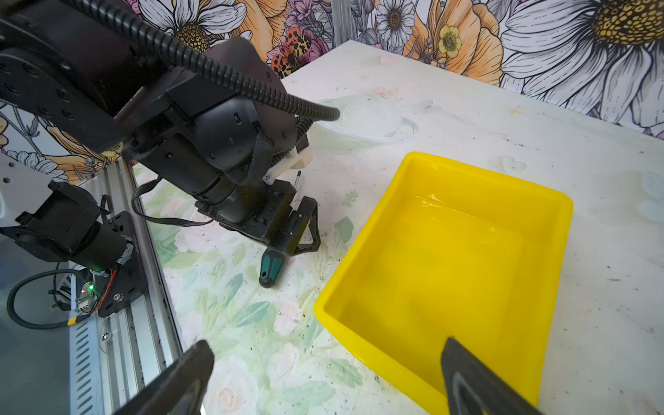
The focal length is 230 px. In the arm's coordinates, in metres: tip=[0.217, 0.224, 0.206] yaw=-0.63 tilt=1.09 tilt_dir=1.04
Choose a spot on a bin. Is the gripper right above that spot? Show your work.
Bin: at (449, 280)
Where the gripper would land: (357, 377)
Error right in the image ≈ 0.124 m
Error up in the image ≈ 0.093 m
Image right, in the arm's axes = (cos(yaw), sin(yaw)) = (cos(-0.63), sin(-0.63)) = (0.808, -0.589)
Image up, in the arm's axes = (-sin(yaw), cos(yaw)) = (0.589, 0.808)
Move = error right * image right + error up * image up = 0.124 * (0.808, -0.589) + 0.093 * (0.589, 0.808) = (0.155, 0.002) m
Goal = tip + move = (0.217, 0.224) + (0.155, 0.002) = (0.372, 0.226) m
Length of the move = sqrt(0.155^2 + 0.002^2) = 0.155 m
Lined up (within 0.02 m)? 0.155 >= 0.02, so no
